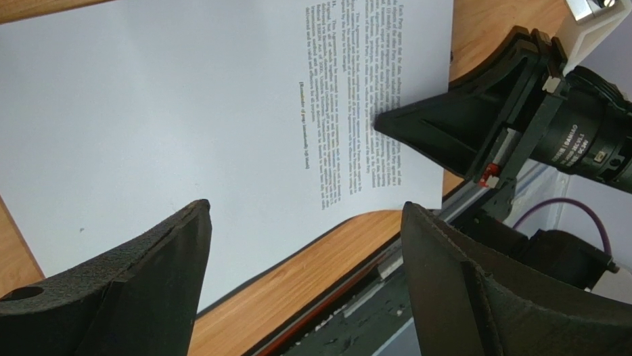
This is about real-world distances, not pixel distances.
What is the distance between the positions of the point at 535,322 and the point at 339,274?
0.347 m

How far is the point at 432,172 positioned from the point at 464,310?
13.97 inches

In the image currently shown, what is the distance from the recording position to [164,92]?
0.223 meters

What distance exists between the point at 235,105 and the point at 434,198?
27.6 cm

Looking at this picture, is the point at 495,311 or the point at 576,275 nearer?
the point at 495,311

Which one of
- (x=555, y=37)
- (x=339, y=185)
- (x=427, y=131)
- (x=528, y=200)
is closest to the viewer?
(x=555, y=37)

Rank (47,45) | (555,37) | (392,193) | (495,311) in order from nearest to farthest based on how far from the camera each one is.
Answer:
(495,311), (47,45), (555,37), (392,193)

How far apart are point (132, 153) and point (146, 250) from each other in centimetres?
14.6

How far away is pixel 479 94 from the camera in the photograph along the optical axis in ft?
0.963

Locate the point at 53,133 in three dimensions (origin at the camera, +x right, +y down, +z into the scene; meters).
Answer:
(-0.121, -0.020, 0.197)

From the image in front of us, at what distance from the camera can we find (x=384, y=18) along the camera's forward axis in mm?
304

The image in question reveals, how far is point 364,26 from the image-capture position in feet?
0.967

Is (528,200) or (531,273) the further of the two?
(528,200)

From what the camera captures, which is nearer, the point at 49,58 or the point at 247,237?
the point at 49,58

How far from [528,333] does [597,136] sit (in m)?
0.257

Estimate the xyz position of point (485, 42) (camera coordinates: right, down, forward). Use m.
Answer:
(0.157, -0.125, 0.402)

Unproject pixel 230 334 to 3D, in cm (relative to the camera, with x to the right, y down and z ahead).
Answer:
(-6.6, 12.0, 34.2)

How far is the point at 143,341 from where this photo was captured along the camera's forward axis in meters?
0.086

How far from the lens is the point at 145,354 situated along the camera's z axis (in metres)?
0.087

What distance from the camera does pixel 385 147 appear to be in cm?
36.9

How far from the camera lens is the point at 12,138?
187 millimetres

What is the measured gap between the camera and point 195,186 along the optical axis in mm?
261

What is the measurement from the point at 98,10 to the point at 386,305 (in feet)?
1.329
